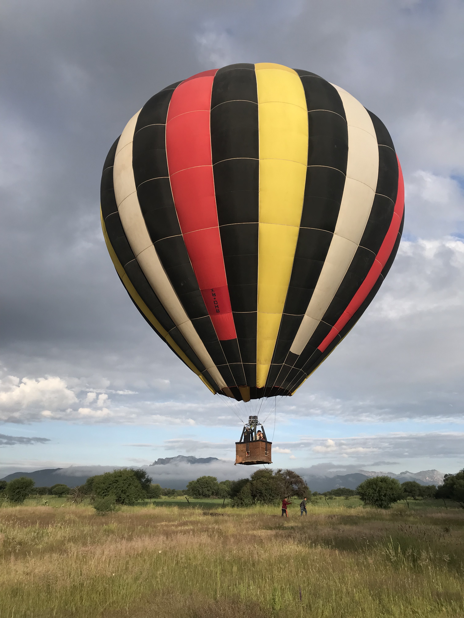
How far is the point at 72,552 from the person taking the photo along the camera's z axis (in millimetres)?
10586

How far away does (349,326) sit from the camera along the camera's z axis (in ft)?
54.6

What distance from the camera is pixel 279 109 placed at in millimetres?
14375

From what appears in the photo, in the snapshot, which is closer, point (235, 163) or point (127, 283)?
point (235, 163)

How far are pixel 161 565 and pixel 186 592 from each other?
2.37 m

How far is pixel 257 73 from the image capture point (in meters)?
15.6

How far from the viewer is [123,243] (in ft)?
51.4

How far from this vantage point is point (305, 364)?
15.3m

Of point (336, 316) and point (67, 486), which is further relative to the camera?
point (67, 486)

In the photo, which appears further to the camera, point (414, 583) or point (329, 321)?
point (329, 321)

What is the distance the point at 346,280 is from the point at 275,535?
29.8 ft

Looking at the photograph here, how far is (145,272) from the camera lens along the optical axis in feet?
49.9

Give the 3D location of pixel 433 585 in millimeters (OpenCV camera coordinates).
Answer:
(3588, 4932, 7523)

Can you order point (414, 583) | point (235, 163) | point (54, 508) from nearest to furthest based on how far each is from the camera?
1. point (414, 583)
2. point (235, 163)
3. point (54, 508)

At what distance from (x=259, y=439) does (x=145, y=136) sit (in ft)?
38.7

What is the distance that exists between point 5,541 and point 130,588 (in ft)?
20.6

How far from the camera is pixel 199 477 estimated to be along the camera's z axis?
189 ft

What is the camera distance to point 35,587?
774cm

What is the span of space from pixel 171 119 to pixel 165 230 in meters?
4.20

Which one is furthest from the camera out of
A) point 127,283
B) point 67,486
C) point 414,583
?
point 67,486

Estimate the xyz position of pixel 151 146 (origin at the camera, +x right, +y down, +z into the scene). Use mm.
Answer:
(-2832, -5709, 14836)

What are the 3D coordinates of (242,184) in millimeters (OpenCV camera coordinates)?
(337, -4008, 13539)

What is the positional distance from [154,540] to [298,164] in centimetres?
1262
